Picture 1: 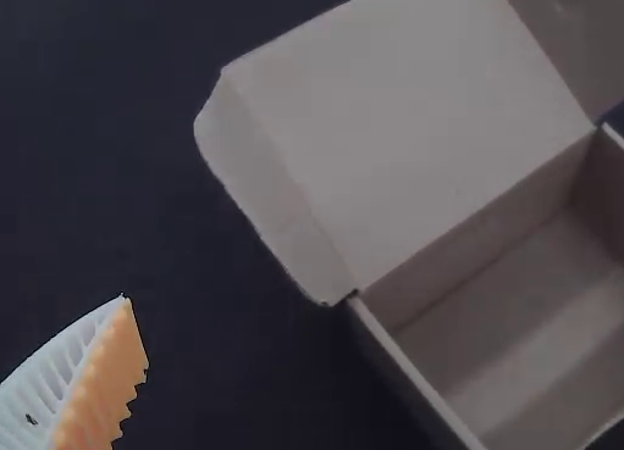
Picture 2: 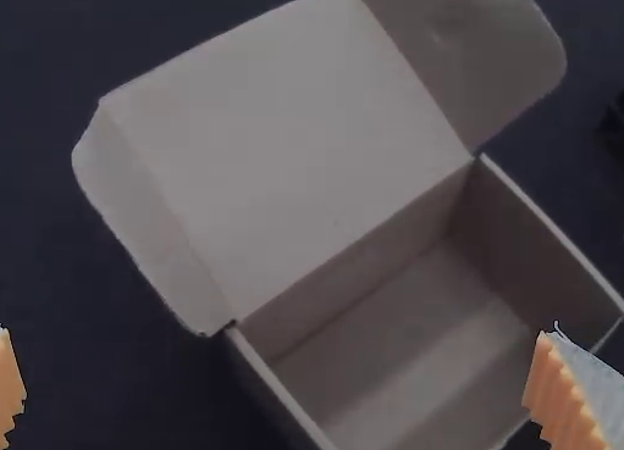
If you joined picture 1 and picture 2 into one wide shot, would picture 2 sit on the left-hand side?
No

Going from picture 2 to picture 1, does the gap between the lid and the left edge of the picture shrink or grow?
Grow

